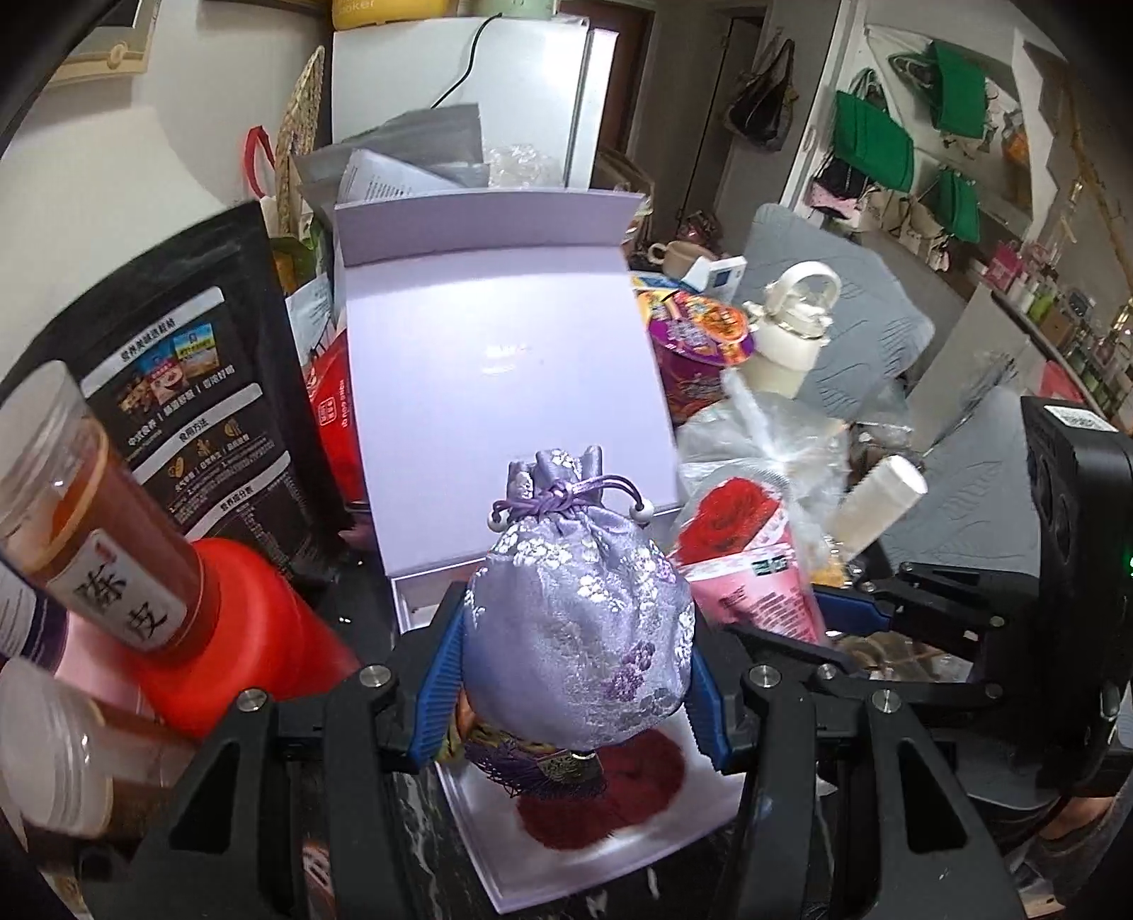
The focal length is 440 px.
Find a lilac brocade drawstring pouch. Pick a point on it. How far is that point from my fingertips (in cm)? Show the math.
Where the fingertips would meet: pixel (562, 592), depth ≈ 13.1 cm
Lilac brocade drawstring pouch: pixel (580, 614), depth ≈ 8.8 cm
Forward = object depth - fingertip depth = 8.8 - 13.1 = -4.3 cm
Right of the fingertips ≈ 0.4 cm
Down from the fingertips ≈ -0.7 cm
Straight-line distance = sqrt(forward^2 + right^2 + down^2) = sqrt((-4.3)^2 + 0.4^2 + (-0.7)^2) = 4.4 cm
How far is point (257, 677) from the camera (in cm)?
13.3
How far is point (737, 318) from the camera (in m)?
0.43
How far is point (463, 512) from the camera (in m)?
0.28
